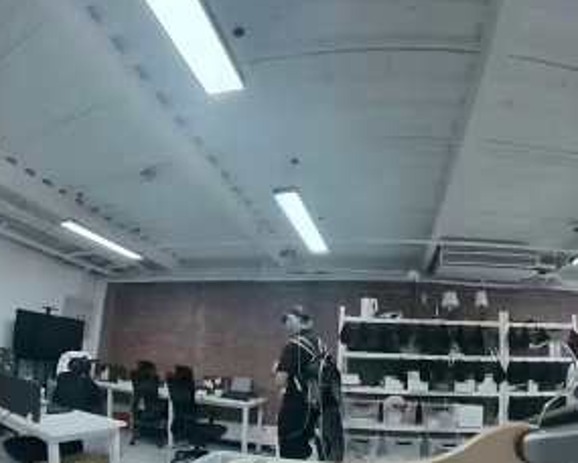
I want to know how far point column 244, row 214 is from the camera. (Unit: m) 3.435 m.
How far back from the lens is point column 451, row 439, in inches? 99.3 in.
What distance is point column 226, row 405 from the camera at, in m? 3.532 m.
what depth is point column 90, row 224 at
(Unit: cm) 380.8 cm.
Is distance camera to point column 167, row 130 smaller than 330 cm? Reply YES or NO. YES.
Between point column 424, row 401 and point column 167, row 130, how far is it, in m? 3.625 m.
